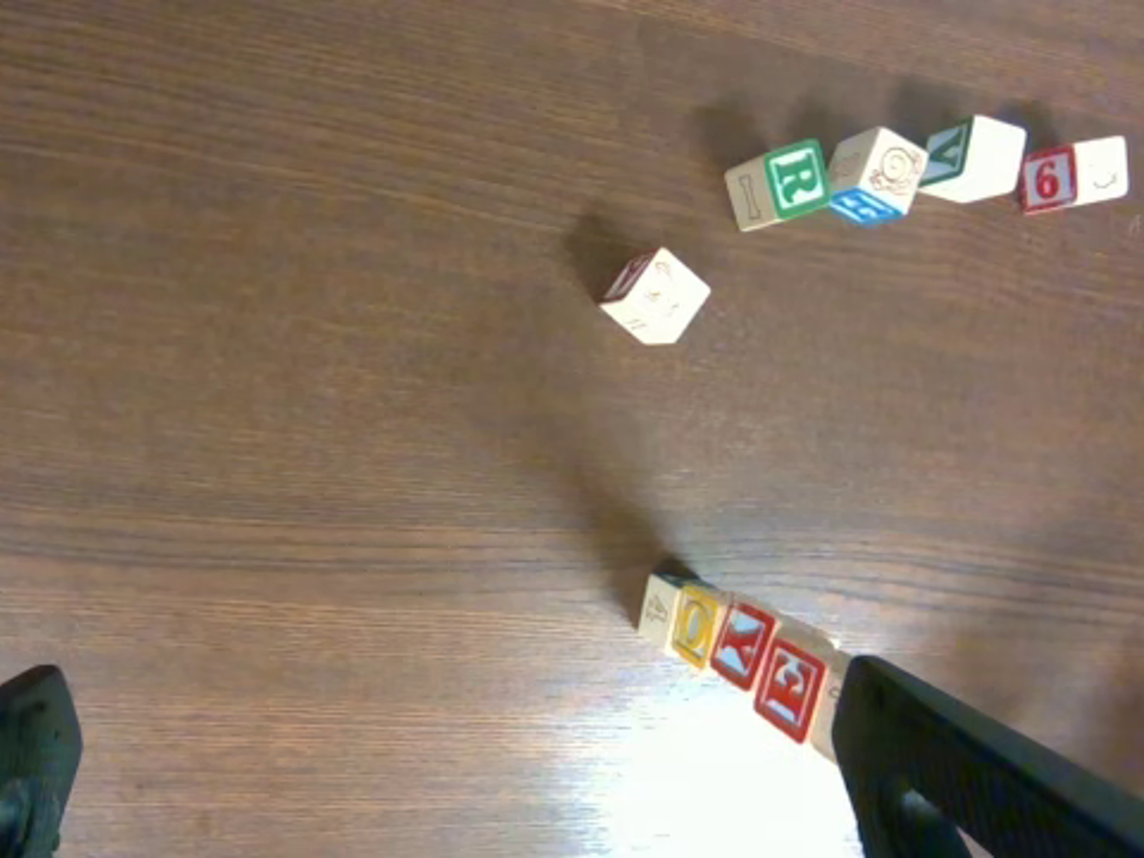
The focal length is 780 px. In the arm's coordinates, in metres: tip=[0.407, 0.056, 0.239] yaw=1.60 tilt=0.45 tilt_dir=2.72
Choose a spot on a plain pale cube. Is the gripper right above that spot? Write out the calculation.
Plain pale cube: pixel (875, 163)
Where the gripper would land: (343, 477)
Offset right in the picture: about 0.237 m
Offset up in the picture: about 0.142 m
Picture right, in the arm's axes = (cos(yaw), sin(yaw)) = (cos(1.60), sin(1.60)) = (-0.029, 1.000)
Picture up, in the arm's axes = (-sin(yaw), cos(yaw)) = (-1.000, -0.029)
Move = offset right * picture right + offset up * picture up = 0.237 * (-0.029, 1.000) + 0.142 * (-1.000, -0.029) = (-0.149, 0.233) m
Goal = tip + move = (0.407, 0.056) + (-0.149, 0.233) = (0.258, 0.289) m
Distance to move = sqrt((-0.149)^2 + 0.233^2) = 0.277 m
Lined up (within 0.02 m)? 0.277 >= 0.02, so no
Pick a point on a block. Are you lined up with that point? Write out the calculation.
Block: pixel (658, 294)
Where the gripper would land: (343, 477)
Offset right in the picture: about 0.132 m
Offset up in the picture: about 0.080 m
Picture right, in the arm's axes = (cos(yaw), sin(yaw)) = (cos(1.60), sin(1.60)) = (-0.029, 1.000)
Picture up, in the arm's axes = (-sin(yaw), cos(yaw)) = (-1.000, -0.029)
Move = offset right * picture right + offset up * picture up = 0.132 * (-0.029, 1.000) + 0.080 * (-1.000, -0.029) = (-0.084, 0.130) m
Goal = tip + move = (0.407, 0.056) + (-0.084, 0.130) = (0.323, 0.186) m
Distance to move = sqrt((-0.084)^2 + 0.130^2) = 0.155 m
Lined up (within 0.02 m)? 0.155 >= 0.02, so no
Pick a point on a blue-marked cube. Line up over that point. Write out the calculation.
Blue-marked cube: pixel (859, 206)
Where the gripper would land: (343, 477)
Offset right in the picture: about 0.242 m
Offset up in the picture: about 0.127 m
Picture right, in the arm's axes = (cos(yaw), sin(yaw)) = (cos(1.60), sin(1.60)) = (-0.029, 1.000)
Picture up, in the arm's axes = (-sin(yaw), cos(yaw)) = (-1.000, -0.029)
Move = offset right * picture right + offset up * picture up = 0.242 * (-0.029, 1.000) + 0.127 * (-1.000, -0.029) = (-0.134, 0.238) m
Goal = tip + move = (0.407, 0.056) + (-0.134, 0.238) = (0.273, 0.294) m
Distance to move = sqrt((-0.134)^2 + 0.238^2) = 0.273 m
Lined up before moving (within 0.02 m)? 0.273 >= 0.02, so no
